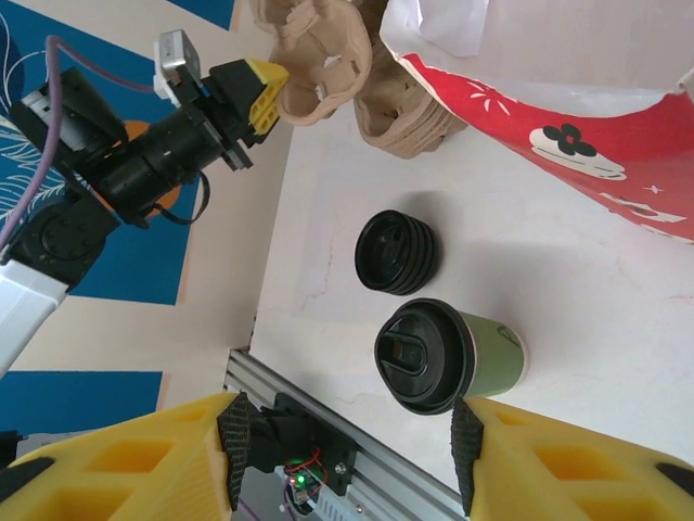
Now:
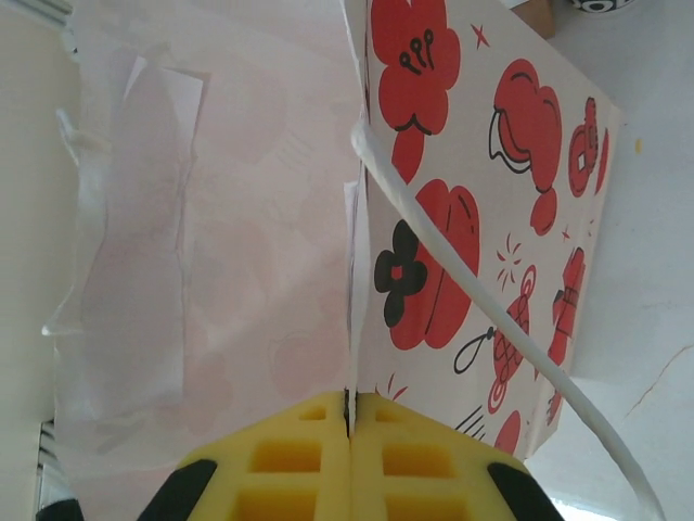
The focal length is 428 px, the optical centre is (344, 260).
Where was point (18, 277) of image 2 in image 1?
[229, 217]
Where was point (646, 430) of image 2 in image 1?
out of view
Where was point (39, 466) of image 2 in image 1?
[225, 387]
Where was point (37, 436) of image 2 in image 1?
[226, 361]
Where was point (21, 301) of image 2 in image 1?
[229, 238]
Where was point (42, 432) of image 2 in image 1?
[230, 358]
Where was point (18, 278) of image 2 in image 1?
[229, 218]
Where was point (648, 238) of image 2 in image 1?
out of view
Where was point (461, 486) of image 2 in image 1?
on the gripper
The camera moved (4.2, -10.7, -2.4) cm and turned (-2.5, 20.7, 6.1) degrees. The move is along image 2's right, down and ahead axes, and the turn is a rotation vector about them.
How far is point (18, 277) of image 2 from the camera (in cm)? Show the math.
In image 1: (229, 217)
Lens distortion: small
With the camera's turn undone = (229, 217) rotated by (2.5, -20.7, -6.1) degrees = (29, 212)
Parallax in y = 212 - 277 = -65 px
Pixels from centre = 212 - 260 = -48 px
Depth = (focal length × move down - pixels from centre × move ahead) / parallax = (428 × (-10.7) - (-48) × (-2.4)) / (-65) = (-4579.6 - 115.2) / (-65) = -4694.8 / (-65) = 72.2 cm
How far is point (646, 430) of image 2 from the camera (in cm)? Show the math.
In image 1: out of view, so can't triangulate
Estimated depth ≈ 29.8 cm
